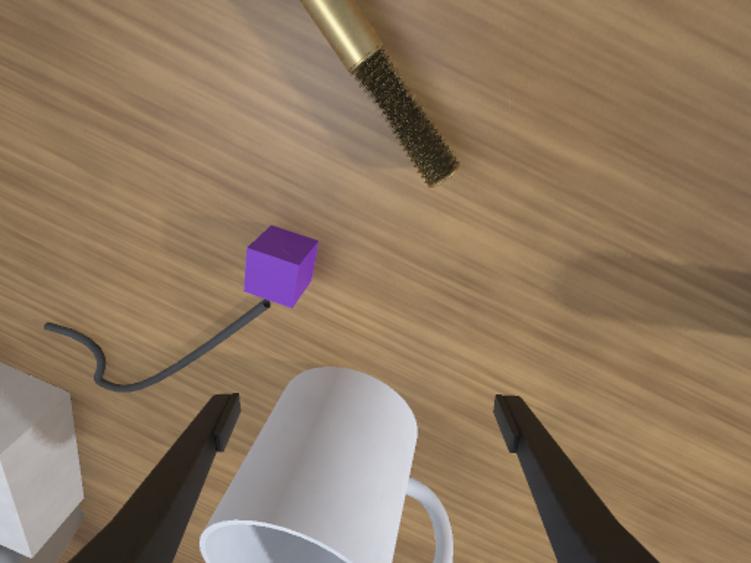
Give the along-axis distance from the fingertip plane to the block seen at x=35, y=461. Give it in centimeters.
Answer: 17.0 cm or so.
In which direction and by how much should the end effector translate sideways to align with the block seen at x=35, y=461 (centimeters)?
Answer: 26.2 cm left, approximately.
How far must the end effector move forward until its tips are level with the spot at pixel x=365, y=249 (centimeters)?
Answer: Something like 10.6 cm.
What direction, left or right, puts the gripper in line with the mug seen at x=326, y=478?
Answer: Left, as far as I can tell.
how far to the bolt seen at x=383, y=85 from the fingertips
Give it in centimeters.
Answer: I estimate 10.9 cm.
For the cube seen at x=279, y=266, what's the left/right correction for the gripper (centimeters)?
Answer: Probably 4.1 cm left.
